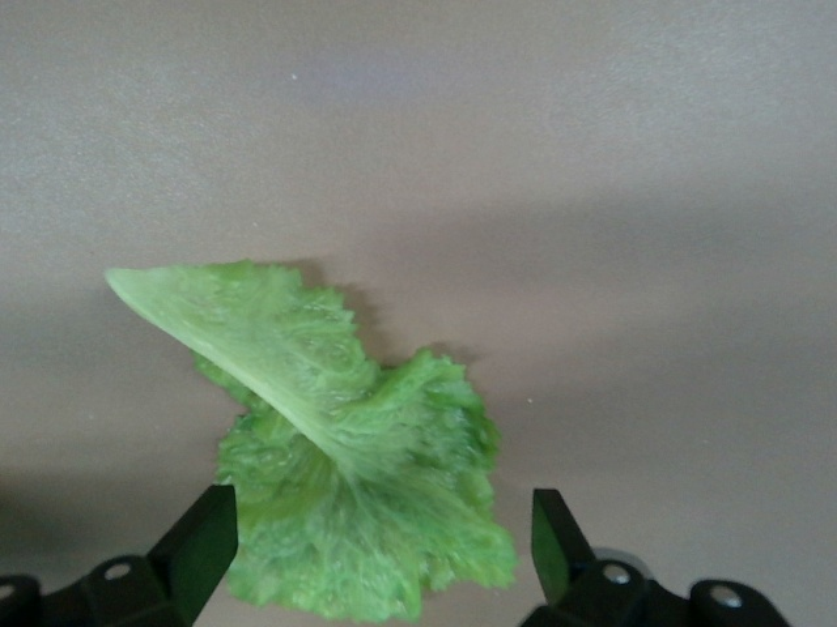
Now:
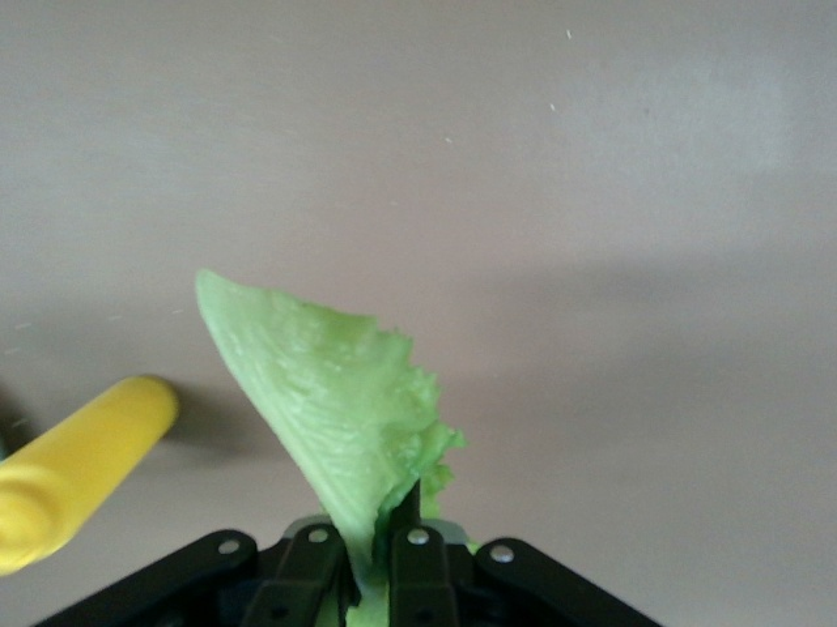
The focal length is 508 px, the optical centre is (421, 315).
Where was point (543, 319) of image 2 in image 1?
[611, 289]
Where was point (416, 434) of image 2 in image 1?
moved
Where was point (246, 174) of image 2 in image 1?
out of view
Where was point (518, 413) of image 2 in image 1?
[574, 466]
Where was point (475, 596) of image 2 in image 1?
on the gripper
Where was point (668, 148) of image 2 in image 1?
out of view
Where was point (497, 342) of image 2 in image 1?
[527, 341]
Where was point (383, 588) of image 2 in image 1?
moved
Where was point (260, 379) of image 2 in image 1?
moved
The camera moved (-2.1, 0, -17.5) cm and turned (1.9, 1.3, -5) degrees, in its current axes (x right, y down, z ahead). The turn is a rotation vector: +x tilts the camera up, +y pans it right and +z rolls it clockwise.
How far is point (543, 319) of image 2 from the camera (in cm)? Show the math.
In image 1: (611, 289)
Lens distortion: small
Without the rotation = (611, 289) rotated by (-1.9, -1.3, 5) degrees = (599, 322)
Shift in x = 599 − 543 = 56 px
Pixels from centre = 599 − 421 = 178 px
Depth = (focal length × move right − pixels from centre × move ahead) / shift = (508 × (-2.1) − 178 × (-17.5)) / 56 = (-1066.8 − (-3115)) / 56 = 2048.2 / 56 = 36.6 cm
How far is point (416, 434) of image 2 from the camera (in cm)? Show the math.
In image 1: it moved, so can't triangulate
Estimated depth ≈ 14.5 cm
